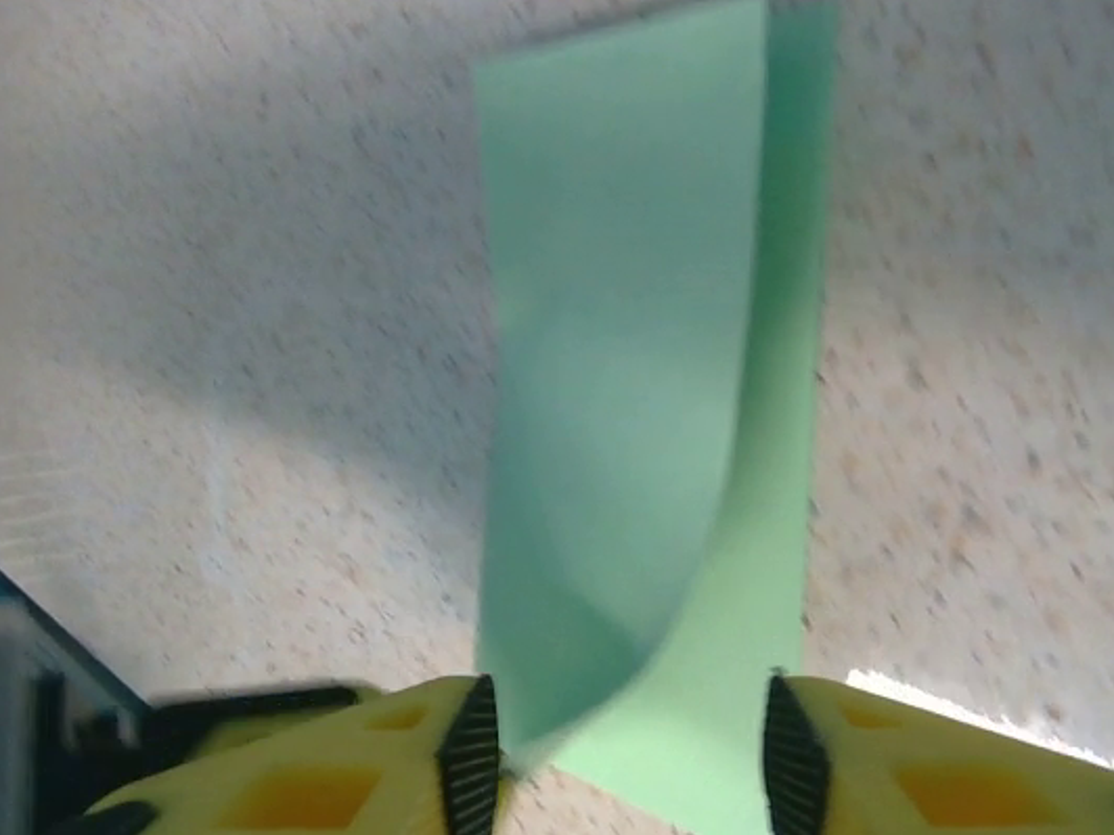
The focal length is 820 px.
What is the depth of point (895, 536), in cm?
16.8
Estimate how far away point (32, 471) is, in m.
0.524
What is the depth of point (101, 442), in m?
0.440
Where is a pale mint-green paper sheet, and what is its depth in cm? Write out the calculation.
Location: (654, 147)
Opposite edges: (619, 793), (656, 20)
Apparent size = √((656 - 619)² + (793 - 20)²) = 774 px
True size ≈ 19.9 cm
Distance from the camera = focal length · true size / apparent size = 820 · 19.9 / 774 = 21.1 cm
